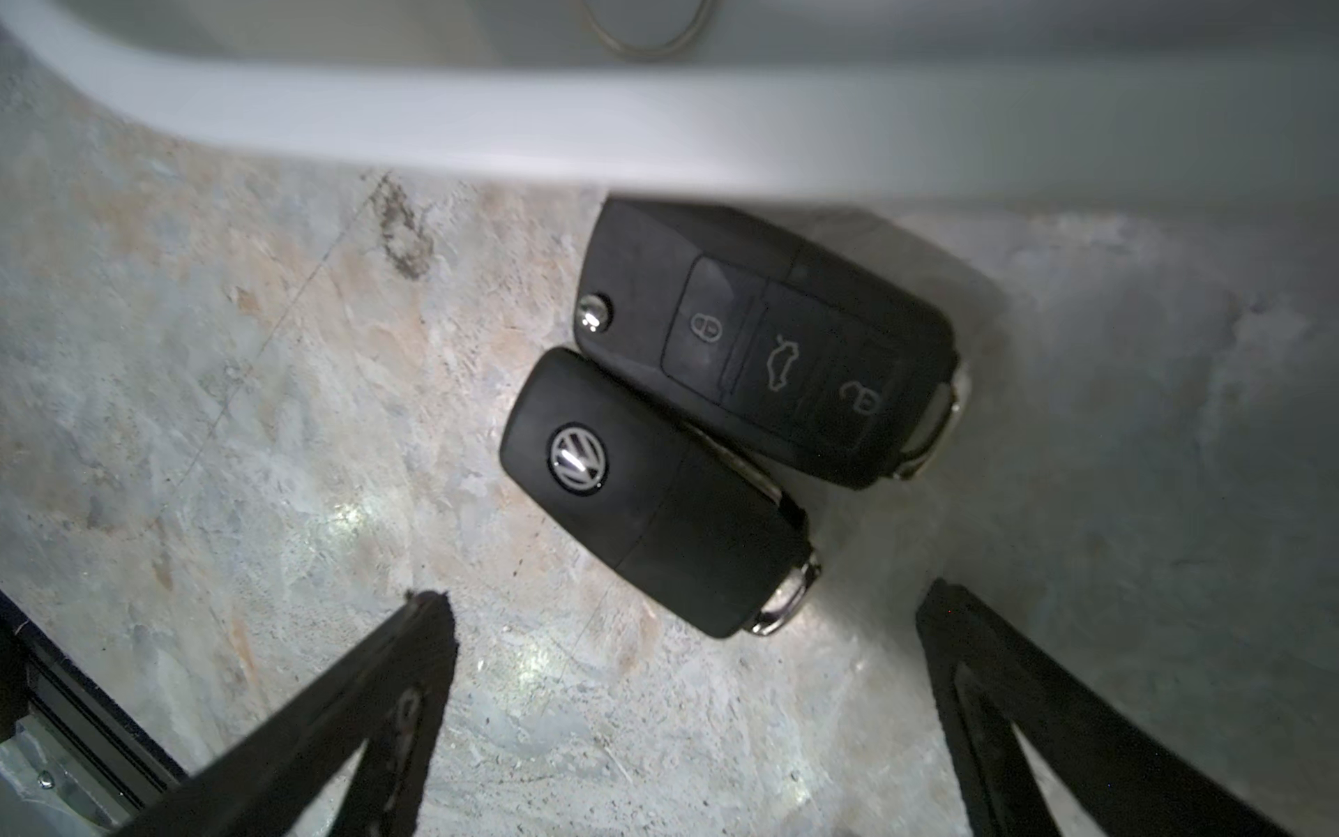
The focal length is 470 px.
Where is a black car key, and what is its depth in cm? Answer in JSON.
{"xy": [802, 358], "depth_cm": 7.8}
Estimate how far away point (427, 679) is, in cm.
8.5
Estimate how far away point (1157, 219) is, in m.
0.076
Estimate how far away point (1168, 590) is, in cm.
8.4
